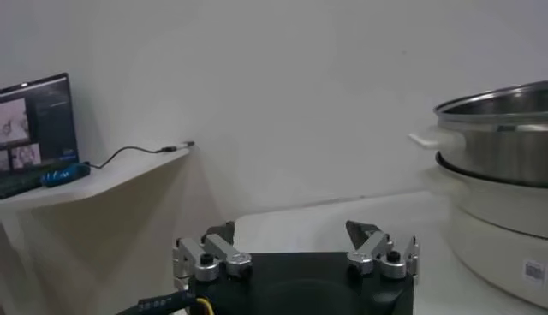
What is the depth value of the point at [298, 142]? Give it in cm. 70.0
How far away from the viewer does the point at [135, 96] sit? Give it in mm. 747
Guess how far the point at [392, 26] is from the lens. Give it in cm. 60.8
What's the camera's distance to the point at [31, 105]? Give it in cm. 76.4
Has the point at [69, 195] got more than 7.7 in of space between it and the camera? yes
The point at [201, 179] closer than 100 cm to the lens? yes
